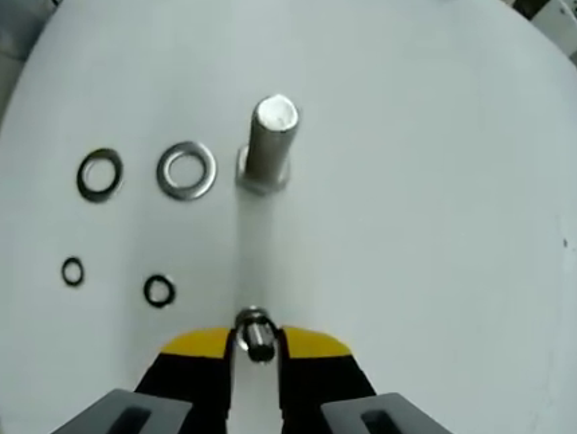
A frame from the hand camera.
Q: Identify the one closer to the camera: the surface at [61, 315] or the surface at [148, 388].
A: The surface at [148, 388]
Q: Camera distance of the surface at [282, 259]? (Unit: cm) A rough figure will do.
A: About 16 centimetres
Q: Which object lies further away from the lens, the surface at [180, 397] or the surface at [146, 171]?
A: The surface at [146, 171]
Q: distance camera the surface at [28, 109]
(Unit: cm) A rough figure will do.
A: About 14 centimetres
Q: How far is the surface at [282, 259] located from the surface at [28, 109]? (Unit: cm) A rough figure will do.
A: About 22 centimetres
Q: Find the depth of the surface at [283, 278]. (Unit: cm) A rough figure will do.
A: About 15 centimetres
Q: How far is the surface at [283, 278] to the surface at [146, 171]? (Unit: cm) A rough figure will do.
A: About 10 centimetres
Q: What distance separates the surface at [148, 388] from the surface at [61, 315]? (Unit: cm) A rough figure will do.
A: About 12 centimetres
